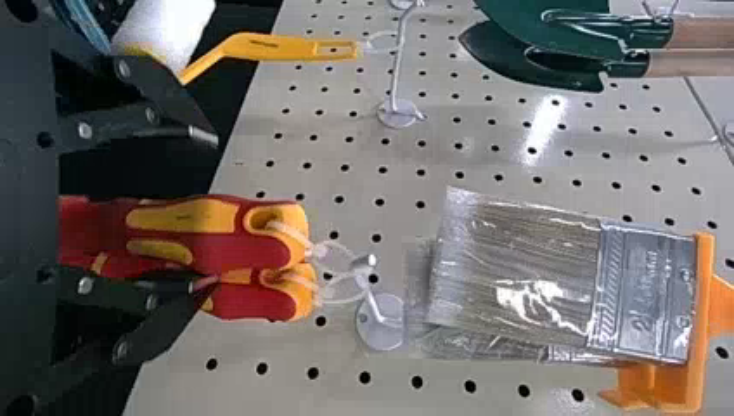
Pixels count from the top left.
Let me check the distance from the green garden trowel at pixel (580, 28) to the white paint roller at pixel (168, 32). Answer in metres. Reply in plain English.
I get 0.263 m.

